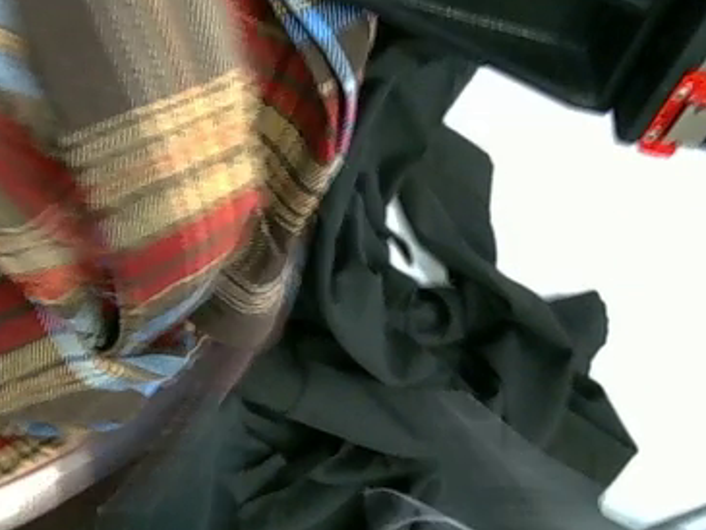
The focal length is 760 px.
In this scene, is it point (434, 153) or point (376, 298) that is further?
point (434, 153)

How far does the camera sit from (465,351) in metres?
0.467

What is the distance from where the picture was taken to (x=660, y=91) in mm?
139

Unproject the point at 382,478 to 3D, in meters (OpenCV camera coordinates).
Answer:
(0.016, 0.119, 0.415)

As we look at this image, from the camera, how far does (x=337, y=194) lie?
342 millimetres

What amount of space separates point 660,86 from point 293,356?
0.247m

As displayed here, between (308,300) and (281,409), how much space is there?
54 millimetres

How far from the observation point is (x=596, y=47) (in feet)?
0.483

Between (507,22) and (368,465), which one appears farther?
(368,465)

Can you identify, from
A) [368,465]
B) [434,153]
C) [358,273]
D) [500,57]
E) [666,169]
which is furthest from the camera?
[666,169]

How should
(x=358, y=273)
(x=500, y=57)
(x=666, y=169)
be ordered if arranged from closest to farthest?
(x=500, y=57) < (x=358, y=273) < (x=666, y=169)

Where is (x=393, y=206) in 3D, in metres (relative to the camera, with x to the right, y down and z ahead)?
(0.028, -0.041, 0.540)

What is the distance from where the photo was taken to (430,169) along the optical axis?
0.571 meters

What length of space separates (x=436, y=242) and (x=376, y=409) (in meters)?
0.189

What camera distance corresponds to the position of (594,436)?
513 mm

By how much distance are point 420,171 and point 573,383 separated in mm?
189

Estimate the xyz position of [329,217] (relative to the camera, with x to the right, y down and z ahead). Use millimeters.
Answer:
(-11, -21, 341)

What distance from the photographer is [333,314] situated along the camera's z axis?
1.126 feet

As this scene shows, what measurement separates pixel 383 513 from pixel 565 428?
15.9 centimetres

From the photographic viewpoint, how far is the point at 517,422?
46.0 centimetres

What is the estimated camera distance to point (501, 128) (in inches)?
25.61

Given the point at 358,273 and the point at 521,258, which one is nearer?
the point at 358,273

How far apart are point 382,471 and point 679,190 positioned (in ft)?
1.905
